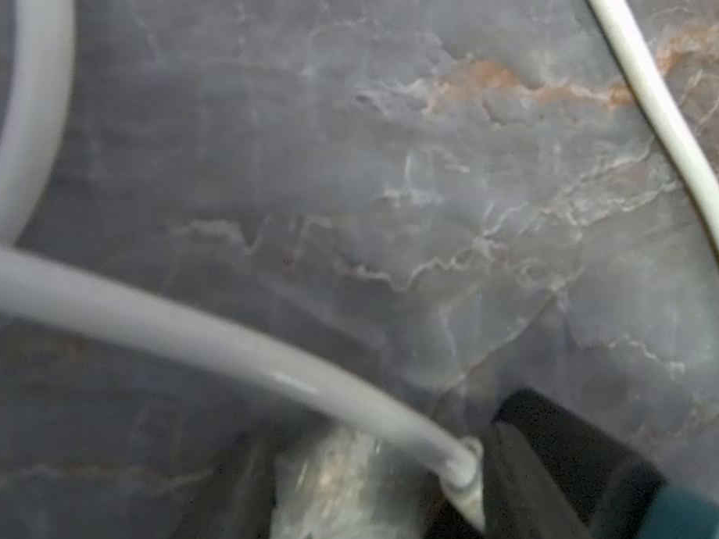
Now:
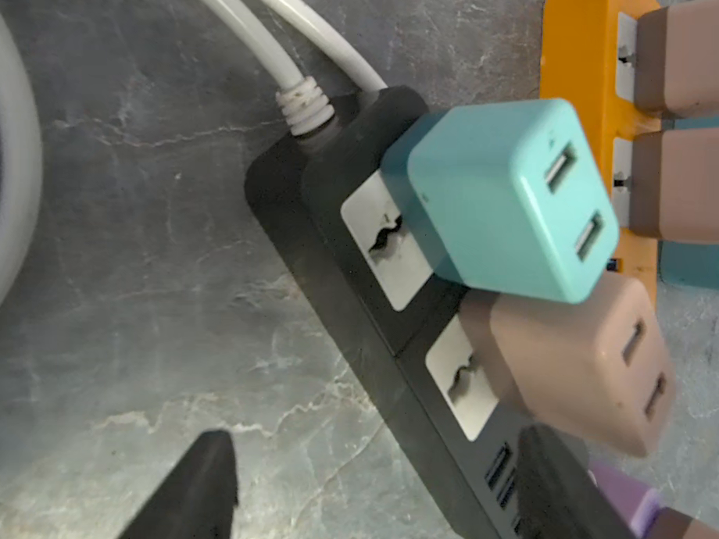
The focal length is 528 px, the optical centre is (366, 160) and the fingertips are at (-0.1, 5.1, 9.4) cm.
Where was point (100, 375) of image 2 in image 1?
[181, 159]
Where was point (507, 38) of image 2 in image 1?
out of view
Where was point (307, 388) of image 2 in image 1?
[449, 238]
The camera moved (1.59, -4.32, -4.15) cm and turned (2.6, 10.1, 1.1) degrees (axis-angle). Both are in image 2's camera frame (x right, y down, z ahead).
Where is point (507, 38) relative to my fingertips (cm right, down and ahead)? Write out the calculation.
In image 1: out of view, so can't triangulate
Depth ≈ 22.3 cm
Right of the camera ≈ 6.0 cm
Down from the camera ≈ -4.8 cm
From the fingertips = (right, down, depth) - fingertips = (6.0, -4.8, 22.3) - (-0.1, 5.1, 9.4) = (6.1, -9.9, 12.9) cm
Between the fingers? no
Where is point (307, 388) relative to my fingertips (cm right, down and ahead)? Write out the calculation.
In image 1: (449, 238)
Lens distortion: small, but non-square pixels can throw off triangulation
Depth ≈ 16.0 cm
Right of the camera ≈ -1.8 cm
Down from the camera ≈ 6.5 cm
From the fingertips = (right, down, depth) - fingertips = (-1.8, 6.5, 16.0) - (-0.1, 5.1, 9.4) = (-1.7, 1.4, 6.6) cm
Between the fingers? no
